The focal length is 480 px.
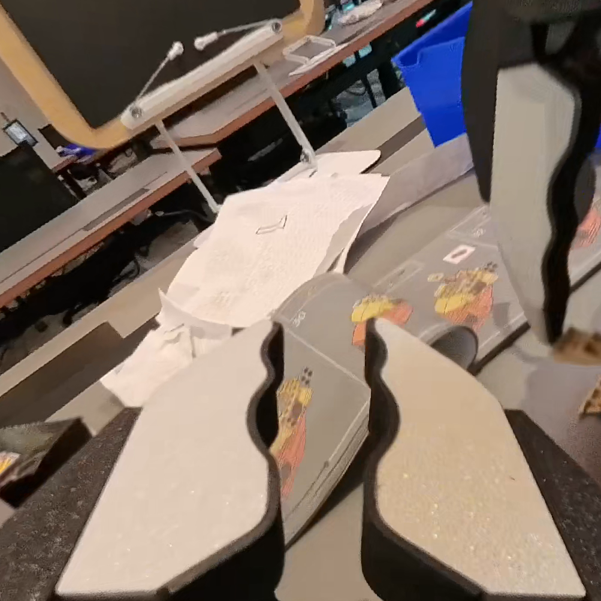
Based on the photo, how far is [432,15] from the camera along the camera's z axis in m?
2.51

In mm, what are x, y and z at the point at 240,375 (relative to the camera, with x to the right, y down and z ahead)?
(-12, 18, 101)

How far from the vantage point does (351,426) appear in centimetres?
22.8

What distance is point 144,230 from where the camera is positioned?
1.84 m

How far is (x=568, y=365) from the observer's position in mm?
229

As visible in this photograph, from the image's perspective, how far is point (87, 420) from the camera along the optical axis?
1.328 feet

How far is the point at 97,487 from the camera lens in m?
0.07

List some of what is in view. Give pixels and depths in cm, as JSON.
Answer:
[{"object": "dark box", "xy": [0, 462], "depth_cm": 24.7}, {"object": "instruction booklet", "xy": [455, 288], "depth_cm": 31.5}]

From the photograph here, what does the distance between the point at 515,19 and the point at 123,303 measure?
0.53 metres

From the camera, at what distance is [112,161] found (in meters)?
4.26

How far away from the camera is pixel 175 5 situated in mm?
580

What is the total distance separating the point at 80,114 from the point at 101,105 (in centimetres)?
2.3

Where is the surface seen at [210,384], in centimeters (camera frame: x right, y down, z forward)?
(-1.8, 1.9, 9.9)

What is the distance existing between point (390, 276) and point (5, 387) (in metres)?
0.46
